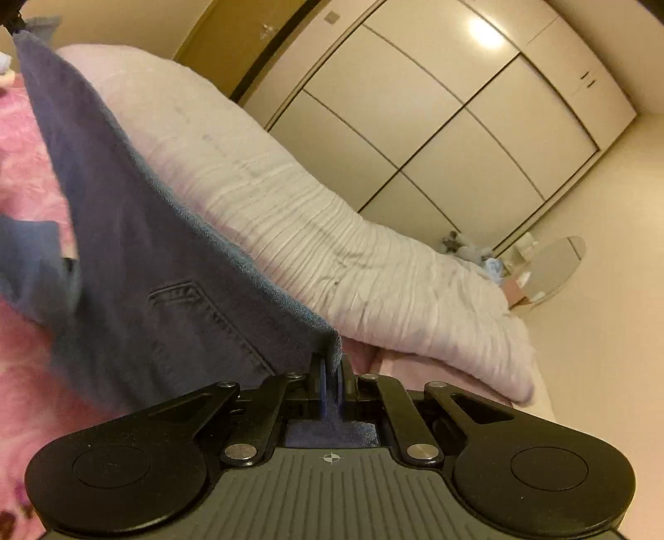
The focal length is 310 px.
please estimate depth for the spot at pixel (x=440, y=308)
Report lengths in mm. I'd estimate 742 mm.
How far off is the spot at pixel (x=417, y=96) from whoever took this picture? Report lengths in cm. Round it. Roughly 171 cm from the viewpoint.
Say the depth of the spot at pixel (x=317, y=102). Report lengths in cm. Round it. 186 cm or so.
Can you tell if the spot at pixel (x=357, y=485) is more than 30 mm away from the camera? Yes
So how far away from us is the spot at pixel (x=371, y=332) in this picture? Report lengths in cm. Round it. 70 cm or so.
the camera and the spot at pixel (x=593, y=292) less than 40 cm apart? No
